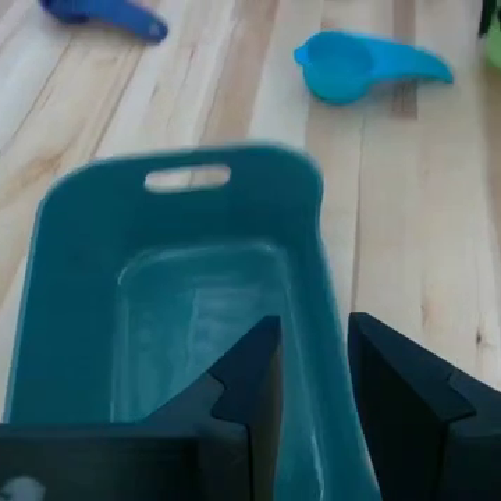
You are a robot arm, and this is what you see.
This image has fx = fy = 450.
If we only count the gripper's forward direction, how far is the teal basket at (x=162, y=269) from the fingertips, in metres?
Approx. 0.177 m
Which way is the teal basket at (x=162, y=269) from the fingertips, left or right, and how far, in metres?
Left by 0.083 m
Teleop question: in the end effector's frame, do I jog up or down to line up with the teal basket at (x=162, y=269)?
Down
